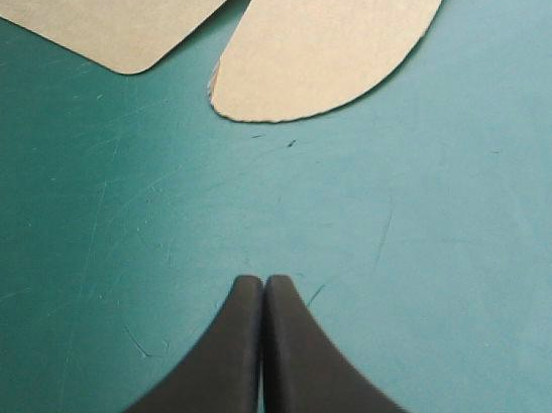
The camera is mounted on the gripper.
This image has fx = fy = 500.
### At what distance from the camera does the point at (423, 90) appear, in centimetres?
26.8 centimetres.

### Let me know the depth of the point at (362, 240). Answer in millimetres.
238 millimetres.

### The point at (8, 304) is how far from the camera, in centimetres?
22.7 centimetres.

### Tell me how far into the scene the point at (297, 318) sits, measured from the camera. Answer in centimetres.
9.7 centimetres.

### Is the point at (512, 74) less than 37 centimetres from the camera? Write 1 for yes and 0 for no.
1

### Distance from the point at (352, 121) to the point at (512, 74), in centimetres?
9.1 centimetres.

